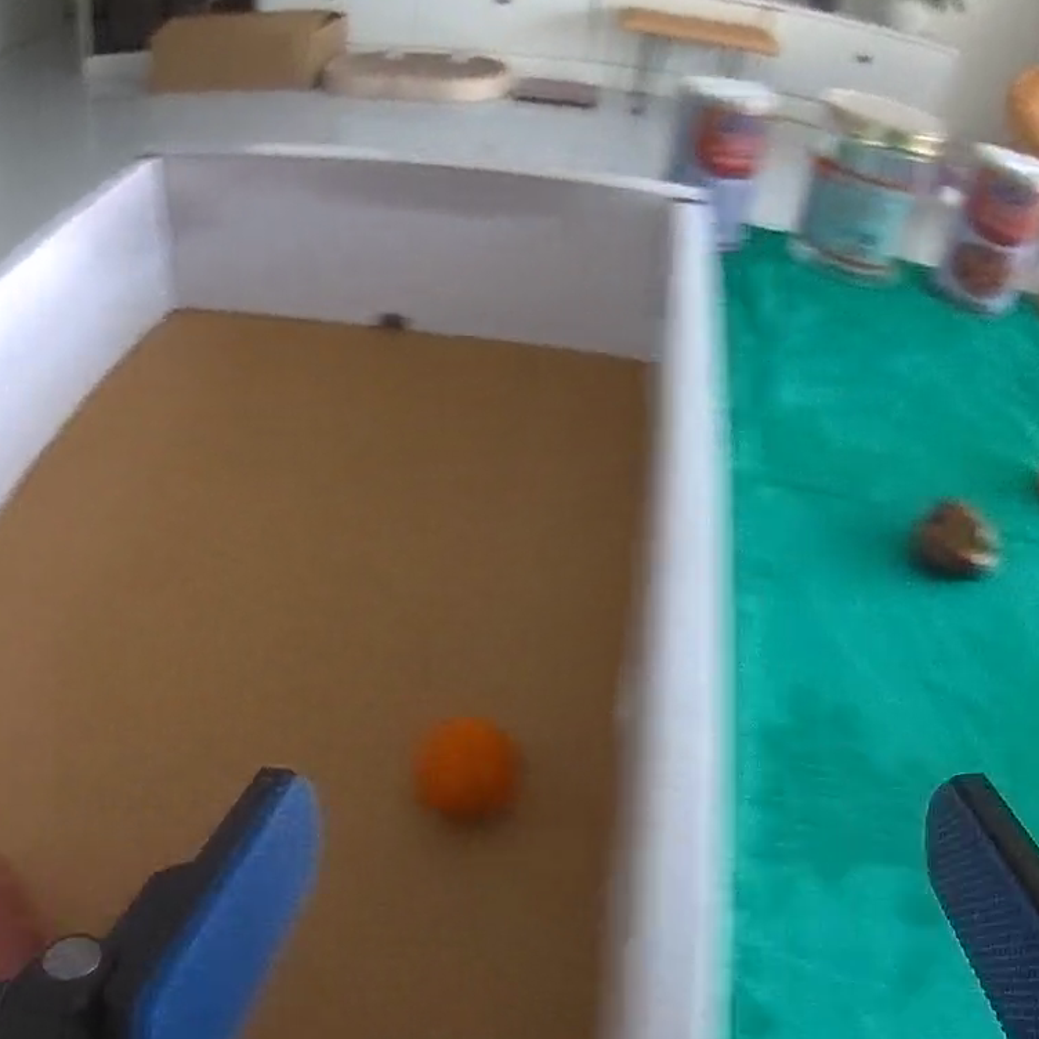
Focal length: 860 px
Operator: Which vertical rule-of-thirds line is the white-walled box located at [681, 603] farther from: left or right?
Options: right | left
Robot: left
Operator: Which border of the image, left or right, is farther from the white-walled box located at [681, 603]?
Options: left | right
Robot: left
